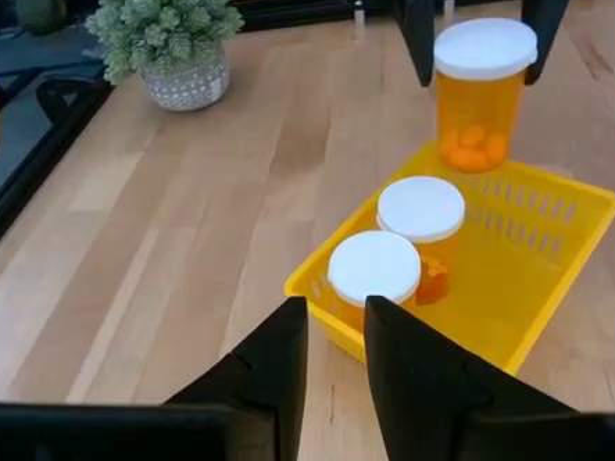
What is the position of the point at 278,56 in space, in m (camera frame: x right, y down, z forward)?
(-0.035, -0.207, 0.536)

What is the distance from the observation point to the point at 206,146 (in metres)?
0.430

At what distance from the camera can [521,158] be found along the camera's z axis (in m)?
0.355

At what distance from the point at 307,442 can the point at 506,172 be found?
192 millimetres

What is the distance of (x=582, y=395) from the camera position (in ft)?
0.752

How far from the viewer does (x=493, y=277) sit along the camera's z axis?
0.923 feet

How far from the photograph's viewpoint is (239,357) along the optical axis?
0.071 m

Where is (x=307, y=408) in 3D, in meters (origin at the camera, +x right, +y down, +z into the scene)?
(0.000, 0.097, 0.242)

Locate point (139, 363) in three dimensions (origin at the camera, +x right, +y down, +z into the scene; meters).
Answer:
(-0.105, 0.083, 0.274)

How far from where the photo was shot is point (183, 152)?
430mm

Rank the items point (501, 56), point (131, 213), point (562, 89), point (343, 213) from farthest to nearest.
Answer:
1. point (562, 89)
2. point (131, 213)
3. point (343, 213)
4. point (501, 56)

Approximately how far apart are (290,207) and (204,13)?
20.2cm

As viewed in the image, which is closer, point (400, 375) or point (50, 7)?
point (400, 375)

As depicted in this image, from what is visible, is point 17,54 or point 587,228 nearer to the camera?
point 587,228

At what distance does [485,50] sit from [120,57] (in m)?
0.340

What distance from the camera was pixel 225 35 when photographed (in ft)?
1.412

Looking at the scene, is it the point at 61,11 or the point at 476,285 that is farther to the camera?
the point at 61,11

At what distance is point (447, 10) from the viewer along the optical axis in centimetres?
53.8

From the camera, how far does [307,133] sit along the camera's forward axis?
419 mm

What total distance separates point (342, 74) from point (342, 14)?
0.139 meters

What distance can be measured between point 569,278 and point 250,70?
0.425m

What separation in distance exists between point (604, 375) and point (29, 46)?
3648mm

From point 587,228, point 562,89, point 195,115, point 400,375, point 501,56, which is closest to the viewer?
point 400,375
